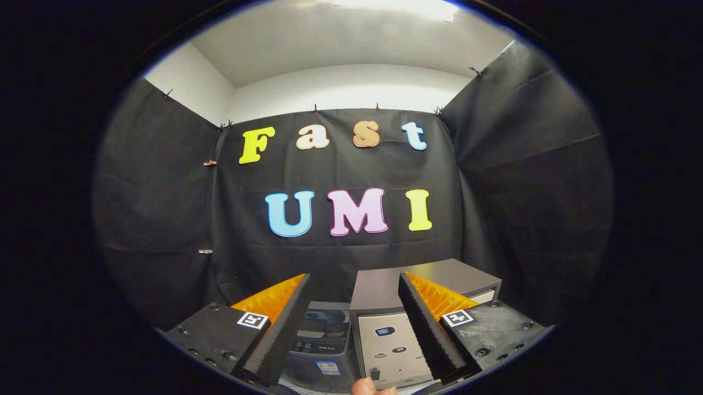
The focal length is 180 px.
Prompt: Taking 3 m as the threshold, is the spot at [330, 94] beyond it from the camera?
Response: no

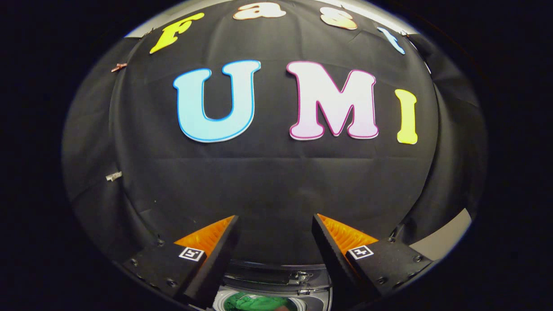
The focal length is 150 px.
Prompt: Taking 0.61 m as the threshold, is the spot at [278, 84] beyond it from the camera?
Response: no

